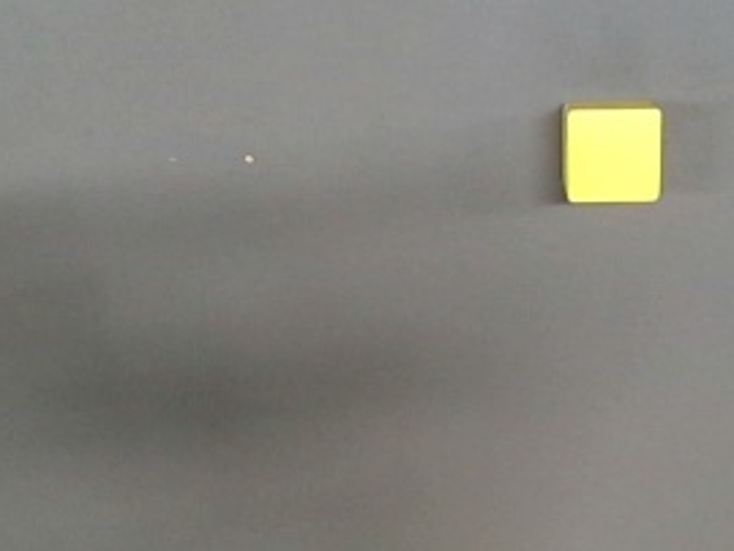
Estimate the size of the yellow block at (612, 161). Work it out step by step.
Physical span ≈ 5.2 cm
Opposite edges: (612, 105), (612, 203)
Span in the image = 203 − 105 = 98 px
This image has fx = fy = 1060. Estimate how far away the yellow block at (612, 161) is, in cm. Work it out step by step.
Depth = focal length × physical span ÷ span in the image = 1060 × 5.2 ÷ 98 = 56.2 cm
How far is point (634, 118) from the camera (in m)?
0.559
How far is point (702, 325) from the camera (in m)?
0.630
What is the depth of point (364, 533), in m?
0.680
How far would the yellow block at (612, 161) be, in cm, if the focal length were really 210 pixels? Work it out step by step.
Depth = focal length × physical span ÷ span in the image = 210 × 5.2 ÷ 98 = 11.1 cm
